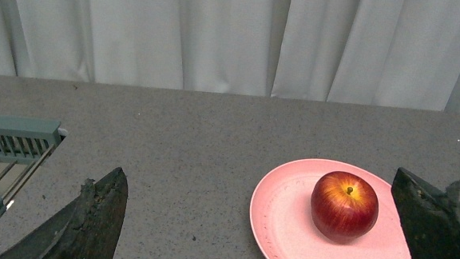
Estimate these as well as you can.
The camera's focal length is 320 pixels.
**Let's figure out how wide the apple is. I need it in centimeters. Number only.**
8

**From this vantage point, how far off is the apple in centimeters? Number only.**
38

